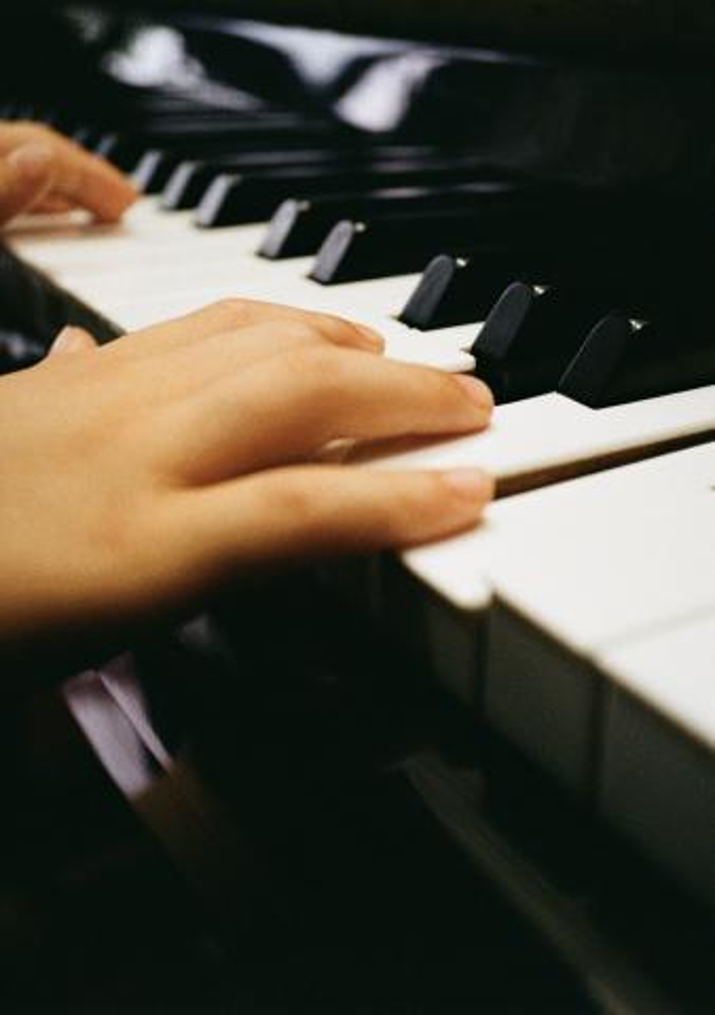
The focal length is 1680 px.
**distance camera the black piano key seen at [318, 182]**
508 millimetres

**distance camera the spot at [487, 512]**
294 millimetres

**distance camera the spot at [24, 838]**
573 millimetres

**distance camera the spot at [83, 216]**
527 millimetres

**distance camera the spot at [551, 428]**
324 millimetres

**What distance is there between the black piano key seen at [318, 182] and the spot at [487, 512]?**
238 millimetres

